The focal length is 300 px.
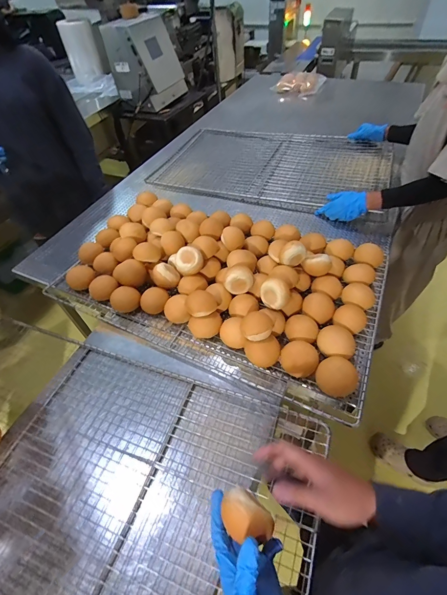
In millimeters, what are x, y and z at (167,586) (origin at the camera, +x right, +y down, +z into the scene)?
(-85, 440, 461)

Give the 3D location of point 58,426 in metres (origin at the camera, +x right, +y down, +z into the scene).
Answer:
(-0.347, 0.271, 0.637)

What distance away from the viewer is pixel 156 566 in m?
0.478

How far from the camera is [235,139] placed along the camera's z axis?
1.469 m

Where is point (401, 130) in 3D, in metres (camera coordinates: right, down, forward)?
(0.689, -0.647, 1.174)

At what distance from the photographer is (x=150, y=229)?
919 mm

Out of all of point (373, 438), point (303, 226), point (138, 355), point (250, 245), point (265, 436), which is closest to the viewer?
point (265, 436)

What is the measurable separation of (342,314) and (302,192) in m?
0.588

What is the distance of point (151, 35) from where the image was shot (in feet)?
5.290

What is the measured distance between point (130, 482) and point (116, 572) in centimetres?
12.2

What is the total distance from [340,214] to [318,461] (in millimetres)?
787

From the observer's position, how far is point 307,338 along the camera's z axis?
0.681 meters

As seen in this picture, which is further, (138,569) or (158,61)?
(158,61)

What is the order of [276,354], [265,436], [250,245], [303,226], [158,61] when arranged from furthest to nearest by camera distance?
1. [158,61]
2. [303,226]
3. [250,245]
4. [276,354]
5. [265,436]

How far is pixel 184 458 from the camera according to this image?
0.577m

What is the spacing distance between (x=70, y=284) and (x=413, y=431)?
1492 mm

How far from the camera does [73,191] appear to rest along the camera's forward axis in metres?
1.249

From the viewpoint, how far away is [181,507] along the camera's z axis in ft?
1.737

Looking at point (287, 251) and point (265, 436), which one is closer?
point (265, 436)

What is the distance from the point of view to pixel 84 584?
1.541 feet

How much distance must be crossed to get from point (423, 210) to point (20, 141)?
142.2 centimetres

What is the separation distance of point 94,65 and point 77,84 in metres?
0.294

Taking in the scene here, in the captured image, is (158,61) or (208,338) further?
(158,61)
